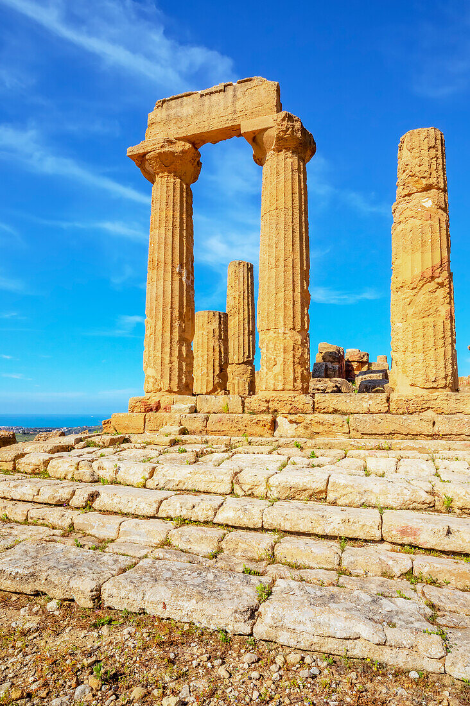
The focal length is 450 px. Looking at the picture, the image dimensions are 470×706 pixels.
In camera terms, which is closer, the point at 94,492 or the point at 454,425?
the point at 94,492

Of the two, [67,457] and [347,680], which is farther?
[67,457]

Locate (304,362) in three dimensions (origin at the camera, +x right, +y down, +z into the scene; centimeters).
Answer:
(165, 24, 1061)

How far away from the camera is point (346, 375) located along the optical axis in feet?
80.8

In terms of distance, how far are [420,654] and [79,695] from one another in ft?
8.27

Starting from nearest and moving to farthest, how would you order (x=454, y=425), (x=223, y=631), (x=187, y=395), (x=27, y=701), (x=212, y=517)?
(x=27, y=701) → (x=223, y=631) → (x=212, y=517) → (x=454, y=425) → (x=187, y=395)

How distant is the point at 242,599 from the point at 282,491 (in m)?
2.37

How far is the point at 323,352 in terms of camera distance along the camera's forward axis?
22.8 metres

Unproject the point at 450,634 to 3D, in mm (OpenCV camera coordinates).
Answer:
(1693, 2213, 3514)

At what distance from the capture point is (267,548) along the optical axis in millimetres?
5066

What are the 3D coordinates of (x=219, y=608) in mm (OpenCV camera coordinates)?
(-139, 2259, 3947)

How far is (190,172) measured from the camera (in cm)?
1286

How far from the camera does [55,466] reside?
27.3ft

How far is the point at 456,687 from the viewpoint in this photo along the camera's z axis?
10.2 feet

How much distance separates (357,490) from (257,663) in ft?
9.62

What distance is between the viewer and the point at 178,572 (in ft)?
15.3

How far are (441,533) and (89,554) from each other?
3.99 meters

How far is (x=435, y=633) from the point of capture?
3.48 meters

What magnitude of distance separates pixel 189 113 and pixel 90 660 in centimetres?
1273

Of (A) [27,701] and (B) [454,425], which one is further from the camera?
(B) [454,425]

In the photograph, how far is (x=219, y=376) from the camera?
17188 millimetres

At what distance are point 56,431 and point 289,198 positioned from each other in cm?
875

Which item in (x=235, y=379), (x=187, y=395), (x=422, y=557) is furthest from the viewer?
(x=235, y=379)
